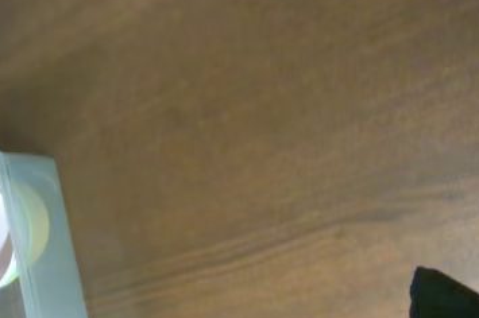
vertical aim offset for the container located at <46, 303>, gripper frame	248 mm down.
TCP to the container located at <46, 303> along tool axis	240 mm.
